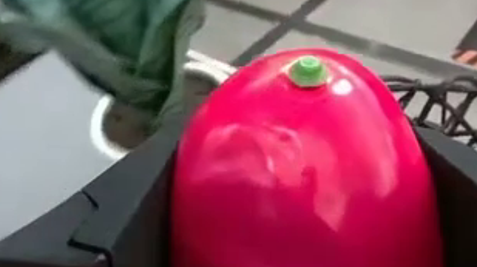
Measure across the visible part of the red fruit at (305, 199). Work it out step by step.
Physical span: about 4.4 cm
Endpoints: (173, 199), (434, 199)
Span in pixels = 434 - 173 = 261 px
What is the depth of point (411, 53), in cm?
175.2
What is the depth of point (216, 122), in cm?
8.6
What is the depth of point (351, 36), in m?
1.885
